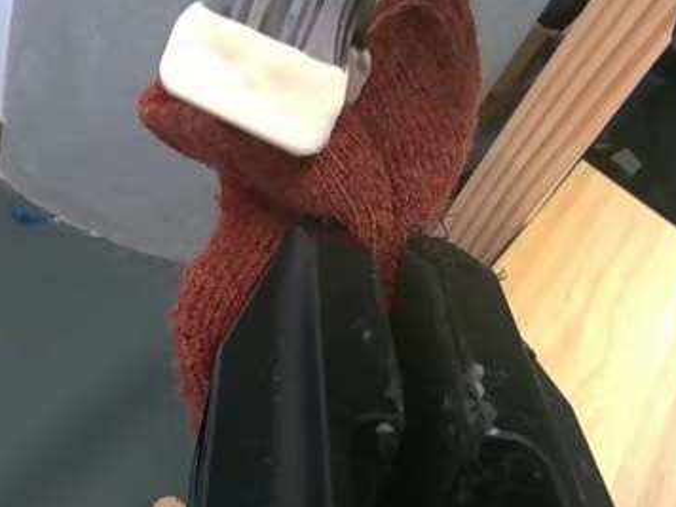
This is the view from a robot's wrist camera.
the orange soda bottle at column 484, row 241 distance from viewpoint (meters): no orange soda bottle visible
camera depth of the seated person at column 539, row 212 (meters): not visible
